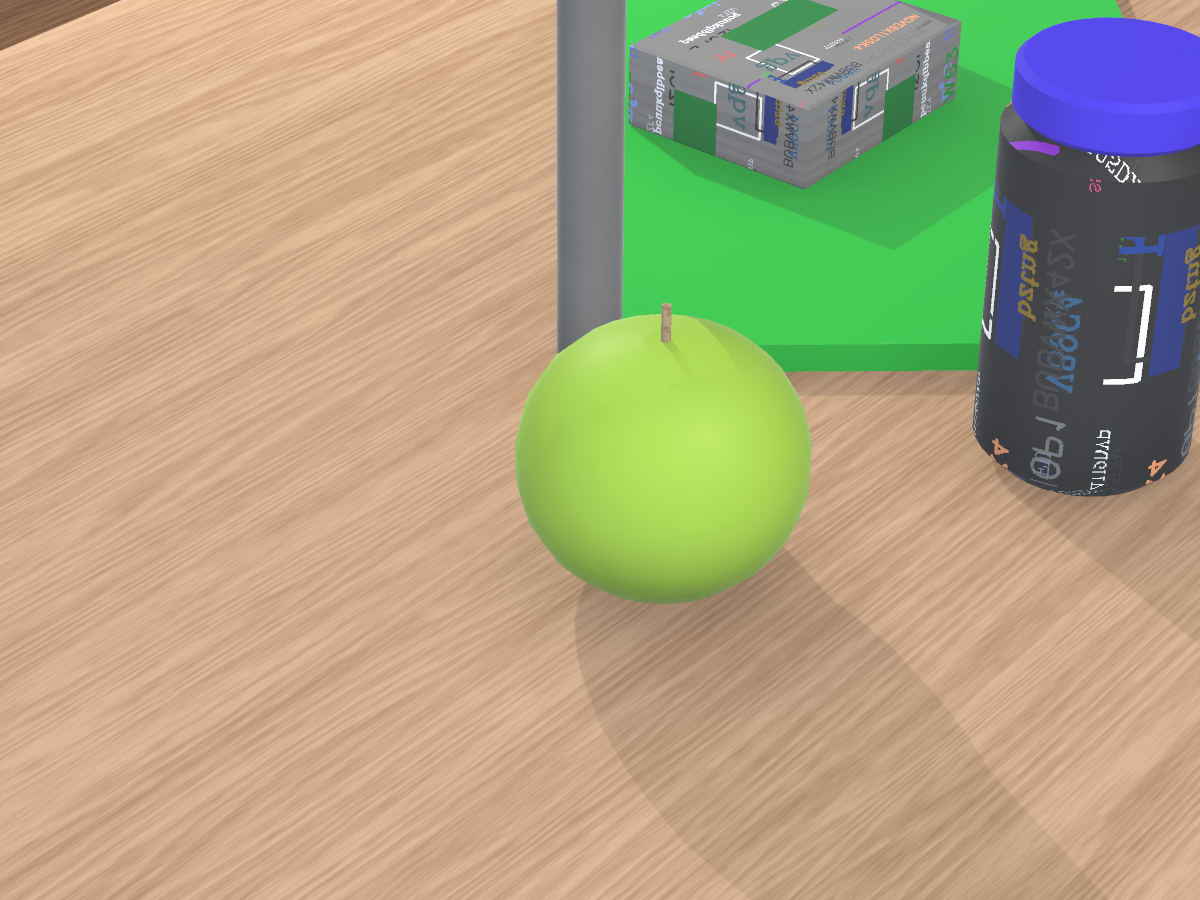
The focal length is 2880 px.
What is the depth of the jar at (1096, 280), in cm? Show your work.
Real size: about 12.9 cm
Edge pixels: (1077, 495), (1121, 18)
Size in pixels = sqrt((1121 - 1077)^2 + (495 - 18)^2) = 479 px
Distance from the camera = focal length * real size / size in pixels = 2880 * 12.9 / 479 = 77.6 cm
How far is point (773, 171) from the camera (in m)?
0.93
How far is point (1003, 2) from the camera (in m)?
1.04
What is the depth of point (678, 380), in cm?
71.0
